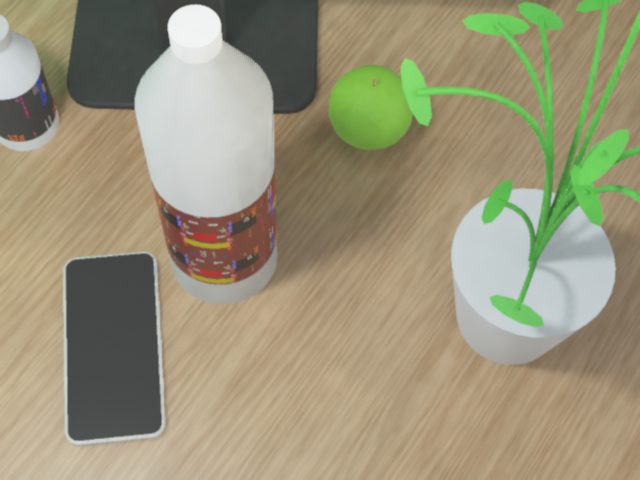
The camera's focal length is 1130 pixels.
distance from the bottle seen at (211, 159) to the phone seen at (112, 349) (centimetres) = 24.6
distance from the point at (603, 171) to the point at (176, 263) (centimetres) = 38.2
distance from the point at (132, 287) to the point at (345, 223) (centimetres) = 18.4
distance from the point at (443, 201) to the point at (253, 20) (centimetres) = 24.3
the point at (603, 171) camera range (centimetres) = 60.2
